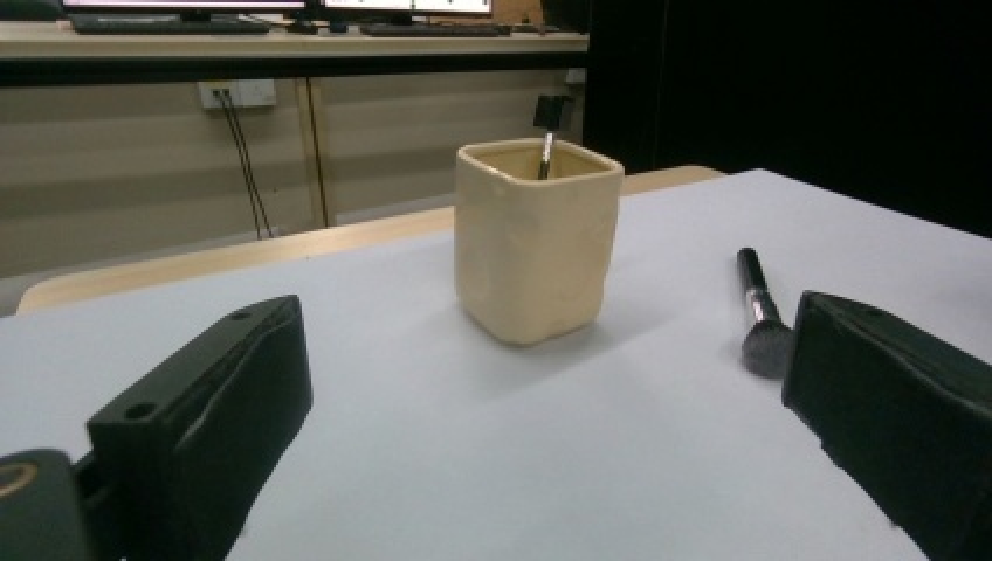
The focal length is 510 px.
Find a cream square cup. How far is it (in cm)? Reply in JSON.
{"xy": [534, 241], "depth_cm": 27.5}
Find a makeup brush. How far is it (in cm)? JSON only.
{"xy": [759, 312], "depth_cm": 33.6}
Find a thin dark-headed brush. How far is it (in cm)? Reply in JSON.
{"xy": [548, 118], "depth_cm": 33.6}
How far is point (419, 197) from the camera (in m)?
1.702
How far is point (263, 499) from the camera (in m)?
0.217
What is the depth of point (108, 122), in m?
1.127
